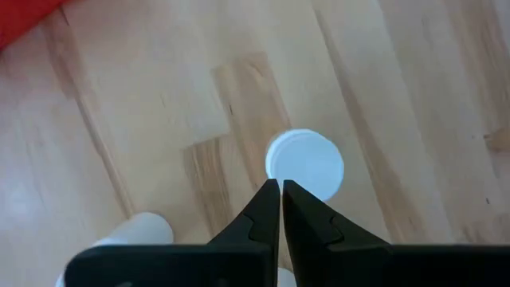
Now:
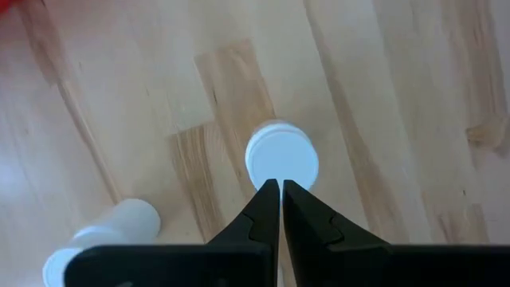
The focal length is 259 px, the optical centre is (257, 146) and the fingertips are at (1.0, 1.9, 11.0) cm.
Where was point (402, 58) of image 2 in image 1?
[414, 67]
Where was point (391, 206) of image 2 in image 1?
[413, 218]
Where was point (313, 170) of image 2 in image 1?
[335, 181]
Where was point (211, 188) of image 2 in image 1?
[227, 202]
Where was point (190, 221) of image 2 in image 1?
[204, 235]
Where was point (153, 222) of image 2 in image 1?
[166, 236]
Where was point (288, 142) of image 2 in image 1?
[309, 149]
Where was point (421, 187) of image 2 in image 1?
[442, 197]
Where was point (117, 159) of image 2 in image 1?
[131, 172]
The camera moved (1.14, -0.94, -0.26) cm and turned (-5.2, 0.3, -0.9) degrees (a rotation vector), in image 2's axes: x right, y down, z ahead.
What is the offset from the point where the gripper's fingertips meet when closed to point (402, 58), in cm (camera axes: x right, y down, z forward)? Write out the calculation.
Same point in image 1: (414, 67)
Lens distortion: small
Without the rotation = (414, 67) rotated by (5.2, -0.3, 0.9) degrees = (419, 43)
Shift in x = 419 - 402 = 17 px
Pixels from centre = 419 - 257 = 162 px
Depth = (focal length * move right - pixels from centre * move ahead) / shift = (259 * 1.14 - 162 * (-0.26)) / 17 = (295.26 - (-42.12)) / 17 = 337.38 / 17 = 19.8 cm
Right of the camera = (x - centre x) * depth / focal length = (402 - 257) * 19.8 / 259 = 11.1 cm
Down from the camera = (y - centre y) * depth / focal length = (58 - 146) * 19.8 / 259 = -6.7 cm
Offset = (right, down, depth) - fingertips = (11.1, -6.7, 19.8) - (1.0, 1.9, 11.0) = (10.1, -8.6, 8.8) cm
Would closing now pinch that exact spot? no
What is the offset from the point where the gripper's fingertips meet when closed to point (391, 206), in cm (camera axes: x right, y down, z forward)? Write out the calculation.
Same point in image 1: (413, 218)
Lens distortion: small
Without the rotation = (413, 218) rotated by (5.2, -0.3, 0.9) degrees = (407, 195)
Shift in x = 407 - 391 = 16 px
Pixels from centre = 407 - 257 = 150 px
Depth = (focal length * move right - pixels from centre * move ahead) / shift = (259 * 1.14 - 150 * (-0.26)) / 16 = (295.26 - (-39)) / 16 = 334.26 / 16 = 20.9 cm
Right of the camera = (x - centre x) * depth / focal length = (391 - 257) * 20.9 / 259 = 10.8 cm
Down from the camera = (y - centre y) * depth / focal length = (206 - 146) * 20.9 / 259 = 4.8 cm
Offset = (right, down, depth) - fingertips = (10.8, 4.8, 20.9) - (1.0, 1.9, 11.0) = (9.8, 2.9, 9.9) cm
Would closing now pinch that exact spot? no
